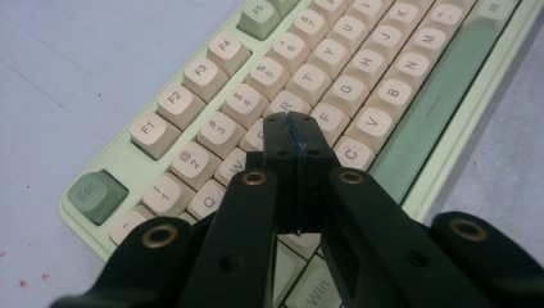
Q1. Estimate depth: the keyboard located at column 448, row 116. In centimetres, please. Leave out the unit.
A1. 13

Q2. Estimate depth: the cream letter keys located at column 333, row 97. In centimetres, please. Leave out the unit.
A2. 13

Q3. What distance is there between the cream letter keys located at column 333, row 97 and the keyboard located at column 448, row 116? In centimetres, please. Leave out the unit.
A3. 5

